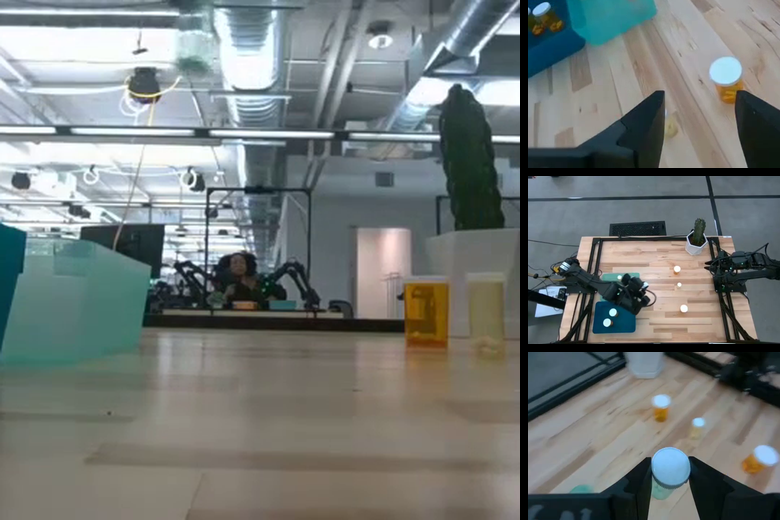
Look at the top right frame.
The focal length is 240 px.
- how far ahead of the gripper tips is the amber bottle near 725,76 along its axis
In centimetres, please. Return JSON.
- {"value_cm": 20.7}
- Please report the left/right offset of the amber bottle near 725,76 from the gripper. In centimetres, please. Return JSON. Count left as positive.
- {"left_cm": -5.7}
